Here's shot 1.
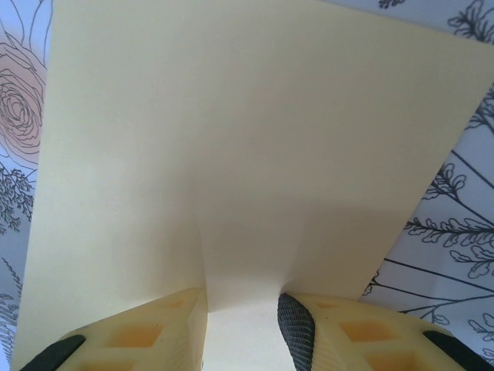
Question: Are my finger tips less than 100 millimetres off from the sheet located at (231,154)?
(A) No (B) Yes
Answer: B

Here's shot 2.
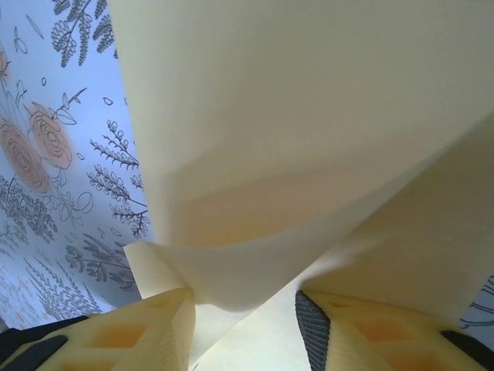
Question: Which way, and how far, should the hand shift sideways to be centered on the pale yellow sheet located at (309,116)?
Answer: Right: 11 millimetres

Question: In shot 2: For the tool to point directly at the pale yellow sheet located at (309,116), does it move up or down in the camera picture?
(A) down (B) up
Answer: B

